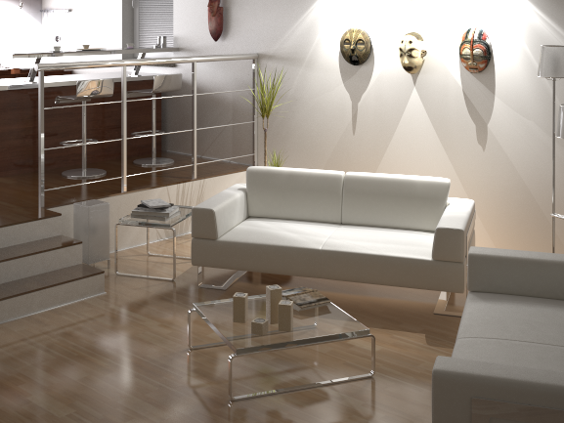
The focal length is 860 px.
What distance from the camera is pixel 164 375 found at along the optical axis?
4.68 m

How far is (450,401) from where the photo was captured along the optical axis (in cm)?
332

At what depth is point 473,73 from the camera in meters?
6.34

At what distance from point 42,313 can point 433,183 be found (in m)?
2.69

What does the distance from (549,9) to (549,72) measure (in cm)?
79

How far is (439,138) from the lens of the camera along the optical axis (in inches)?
261

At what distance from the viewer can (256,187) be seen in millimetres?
6315

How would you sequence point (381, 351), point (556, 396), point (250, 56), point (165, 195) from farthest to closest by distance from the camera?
point (250, 56)
point (165, 195)
point (381, 351)
point (556, 396)

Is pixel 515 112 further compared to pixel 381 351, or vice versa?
pixel 515 112

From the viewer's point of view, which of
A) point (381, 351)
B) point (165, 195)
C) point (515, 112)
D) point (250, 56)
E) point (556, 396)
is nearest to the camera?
point (556, 396)

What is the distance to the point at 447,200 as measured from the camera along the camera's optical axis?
5990mm

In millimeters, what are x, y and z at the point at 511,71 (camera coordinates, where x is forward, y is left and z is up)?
(6136, -1648, 990)

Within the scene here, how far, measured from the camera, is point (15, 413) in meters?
4.25

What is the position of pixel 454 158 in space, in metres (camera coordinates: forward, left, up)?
(6.59, -1.30, 0.40)

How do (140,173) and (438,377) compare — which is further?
(140,173)

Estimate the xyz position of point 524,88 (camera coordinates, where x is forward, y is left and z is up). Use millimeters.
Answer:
(6098, -1720, 864)

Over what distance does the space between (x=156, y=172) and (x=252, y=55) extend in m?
1.36

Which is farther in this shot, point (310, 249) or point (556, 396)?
point (310, 249)

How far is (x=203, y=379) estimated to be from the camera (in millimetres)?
4642

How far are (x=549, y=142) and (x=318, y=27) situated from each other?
7.24 feet

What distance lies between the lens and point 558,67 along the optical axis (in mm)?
5287

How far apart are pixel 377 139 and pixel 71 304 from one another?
2.76m

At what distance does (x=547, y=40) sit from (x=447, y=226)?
1.61 metres
